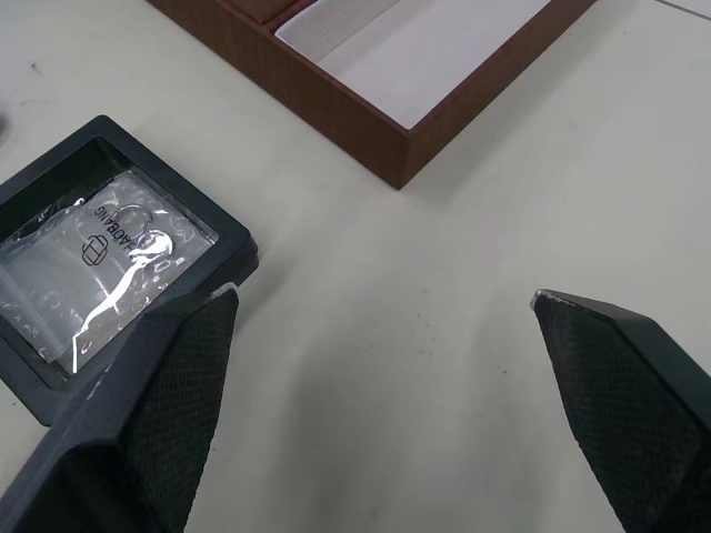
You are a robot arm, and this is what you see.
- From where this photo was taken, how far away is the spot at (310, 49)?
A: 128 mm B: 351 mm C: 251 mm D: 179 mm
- D: 179 mm
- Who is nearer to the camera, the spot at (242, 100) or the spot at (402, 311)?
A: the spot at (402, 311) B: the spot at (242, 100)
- A: the spot at (402, 311)
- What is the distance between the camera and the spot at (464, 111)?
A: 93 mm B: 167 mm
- B: 167 mm
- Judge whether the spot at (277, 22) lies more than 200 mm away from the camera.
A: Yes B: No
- B: No
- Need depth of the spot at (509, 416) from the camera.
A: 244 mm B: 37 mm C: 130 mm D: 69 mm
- C: 130 mm
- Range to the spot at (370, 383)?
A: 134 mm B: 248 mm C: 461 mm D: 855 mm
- A: 134 mm
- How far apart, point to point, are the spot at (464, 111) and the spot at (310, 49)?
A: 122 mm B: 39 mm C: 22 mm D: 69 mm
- D: 69 mm
